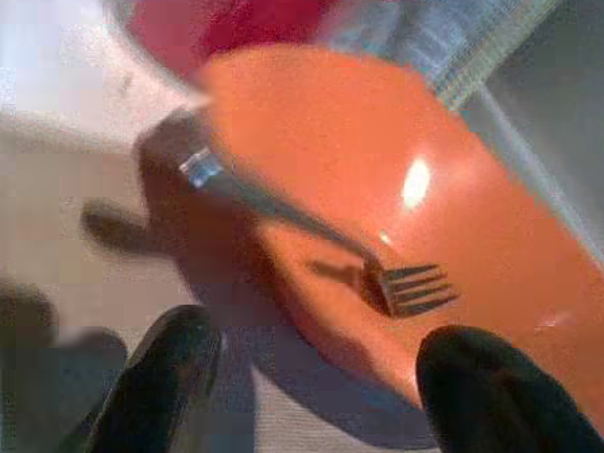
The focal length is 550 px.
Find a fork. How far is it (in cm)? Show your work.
Position in the image: (417, 290)
Opposite edges: (156, 130), (440, 307)
Apparent size = √((440 − 156)² + (307 − 130)²) = 335 px
Real size ≈ 14.4 cm
Distance from the camera = focal length × real size / apparent size = 550 × 14.4 / 335 = 23.6 cm
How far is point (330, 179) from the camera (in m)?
0.235
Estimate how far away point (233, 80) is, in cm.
18.3
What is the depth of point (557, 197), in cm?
38.0
